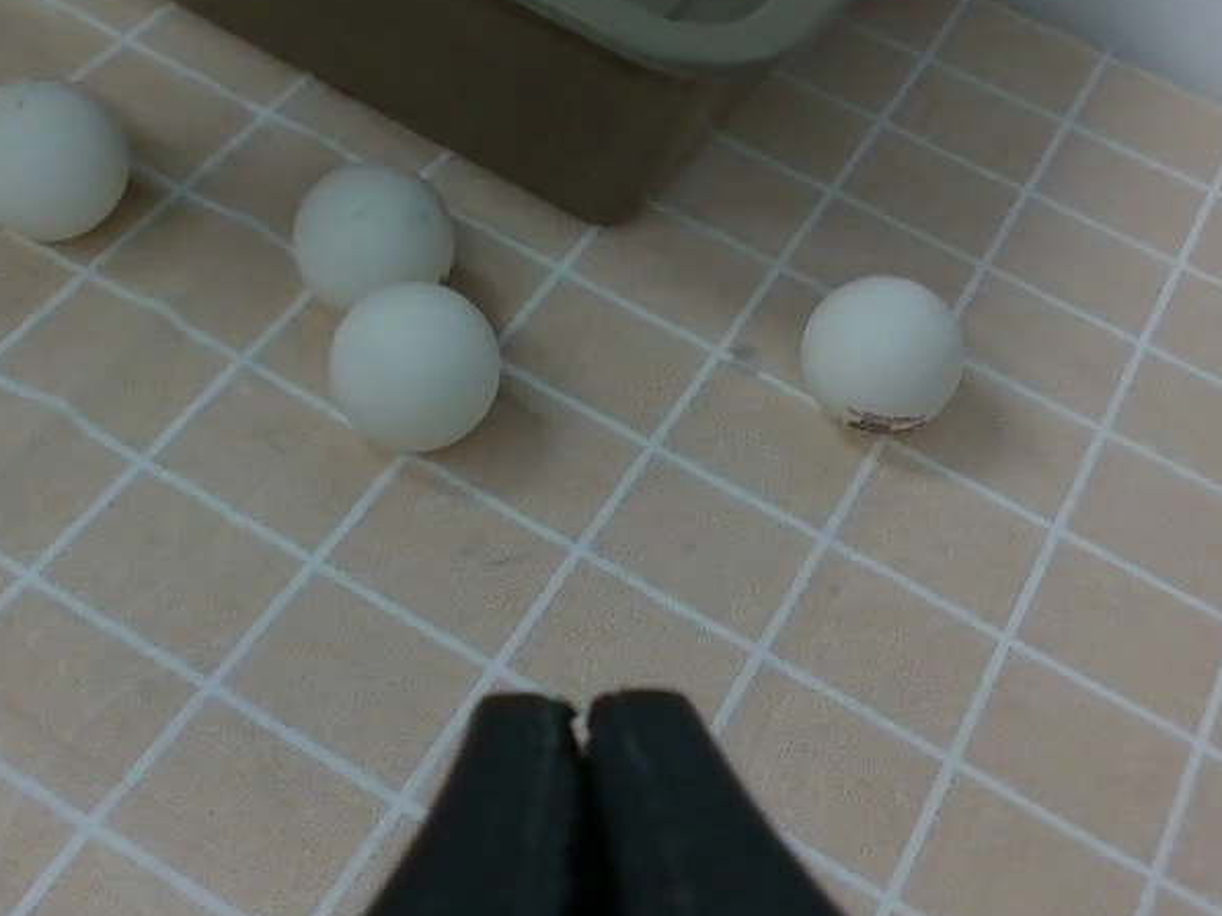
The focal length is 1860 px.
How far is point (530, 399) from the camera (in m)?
0.464
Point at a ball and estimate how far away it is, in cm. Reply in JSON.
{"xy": [413, 358], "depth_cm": 42.1}
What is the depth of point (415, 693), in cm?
40.2
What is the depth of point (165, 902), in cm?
36.2
